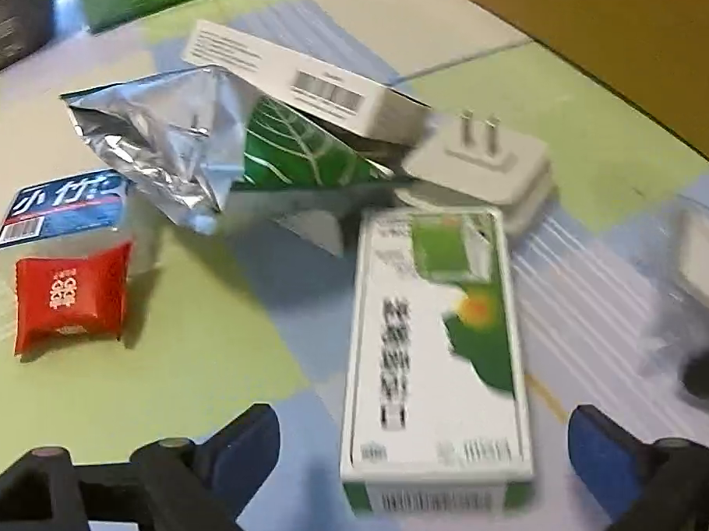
Which side of the image centre has room free of the red packet seen at <62, 294>, left or right?
Answer: right
If the image centre were the origin and the x-axis pointed left, would the red packet seen at <62, 294>'s x value be positive or negative?
Answer: positive
